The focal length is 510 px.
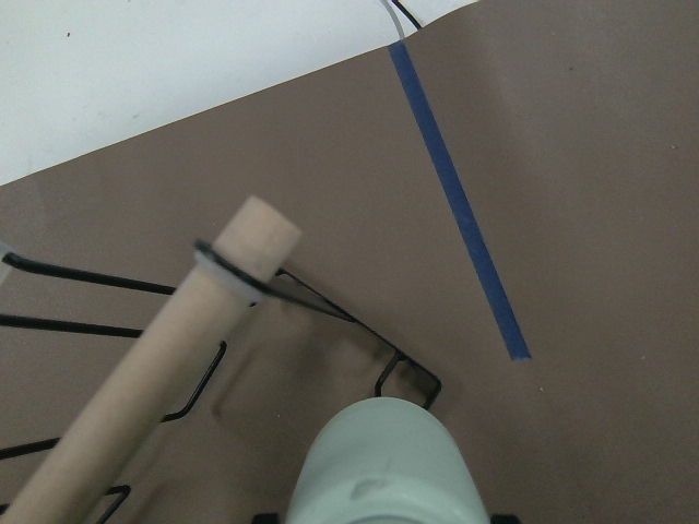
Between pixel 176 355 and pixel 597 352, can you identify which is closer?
pixel 176 355

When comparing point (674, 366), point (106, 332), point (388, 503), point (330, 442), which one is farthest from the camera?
point (106, 332)

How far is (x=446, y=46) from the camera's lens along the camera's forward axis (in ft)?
0.98

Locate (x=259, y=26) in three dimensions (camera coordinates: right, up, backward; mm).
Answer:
(-77, 201, -429)

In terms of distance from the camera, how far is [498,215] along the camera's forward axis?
11.07 inches

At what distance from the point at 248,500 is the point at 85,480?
0.609 feet

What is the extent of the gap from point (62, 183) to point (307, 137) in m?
0.15

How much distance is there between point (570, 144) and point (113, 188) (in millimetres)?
266

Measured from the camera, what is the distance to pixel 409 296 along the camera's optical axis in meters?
0.28

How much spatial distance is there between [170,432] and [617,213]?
270 millimetres

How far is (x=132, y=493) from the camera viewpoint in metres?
0.27

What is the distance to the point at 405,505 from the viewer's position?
0.13 m

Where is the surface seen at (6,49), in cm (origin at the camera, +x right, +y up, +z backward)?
(-30.5, 19.1, -44.7)

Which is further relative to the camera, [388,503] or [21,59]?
[21,59]

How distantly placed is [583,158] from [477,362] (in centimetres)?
12.8

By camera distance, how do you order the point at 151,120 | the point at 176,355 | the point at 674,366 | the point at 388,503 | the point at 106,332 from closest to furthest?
the point at 176,355 → the point at 388,503 → the point at 674,366 → the point at 106,332 → the point at 151,120

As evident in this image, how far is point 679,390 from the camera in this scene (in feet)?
0.85

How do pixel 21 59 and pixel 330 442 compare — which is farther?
pixel 21 59

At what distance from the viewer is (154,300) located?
289 mm

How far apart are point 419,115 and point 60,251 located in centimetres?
22.6

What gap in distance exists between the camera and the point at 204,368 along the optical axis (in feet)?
0.92

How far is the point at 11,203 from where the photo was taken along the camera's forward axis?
30.7cm

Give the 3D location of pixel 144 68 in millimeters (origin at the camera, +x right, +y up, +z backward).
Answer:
(-175, 168, -432)
